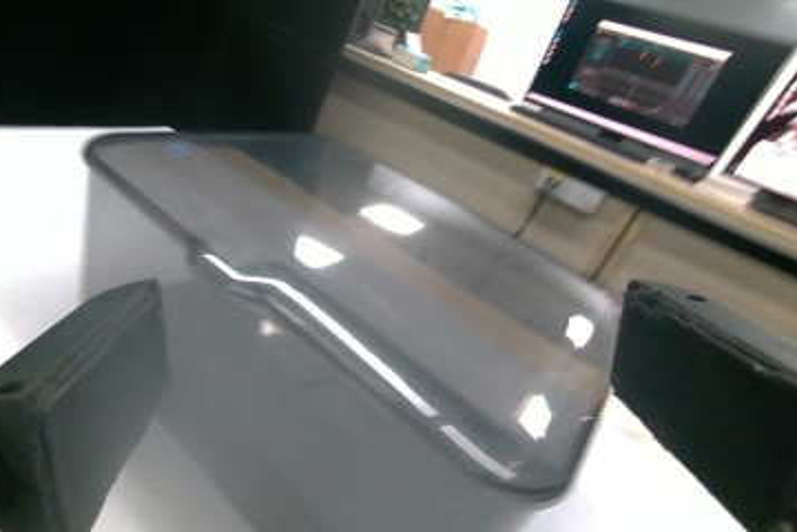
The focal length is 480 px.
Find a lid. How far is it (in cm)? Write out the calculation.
Pixel: (222, 185)
Endpoints: (138, 136), (595, 416)
Size in the image = sqrt((595 - 138)^2 + (416 - 136)^2) = 536 px
Real size ≈ 22.5 cm
Distance = focal length * real size / size in the image = 480 * 22.5 / 536 = 20.1 cm
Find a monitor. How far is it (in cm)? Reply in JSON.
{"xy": [651, 80], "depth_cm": 144.1}
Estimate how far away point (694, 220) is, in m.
0.885
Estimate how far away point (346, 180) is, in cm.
26.9
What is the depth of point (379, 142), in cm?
160.5
